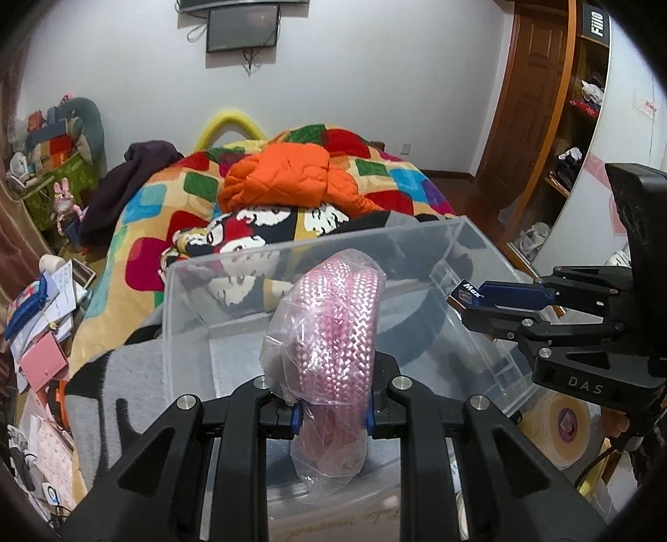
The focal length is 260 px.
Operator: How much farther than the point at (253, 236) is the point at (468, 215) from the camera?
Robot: 140.0 cm
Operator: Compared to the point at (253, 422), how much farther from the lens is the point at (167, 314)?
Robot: 6.1 cm
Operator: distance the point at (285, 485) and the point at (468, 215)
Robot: 202.2 cm
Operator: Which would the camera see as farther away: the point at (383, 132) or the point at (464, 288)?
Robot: the point at (383, 132)
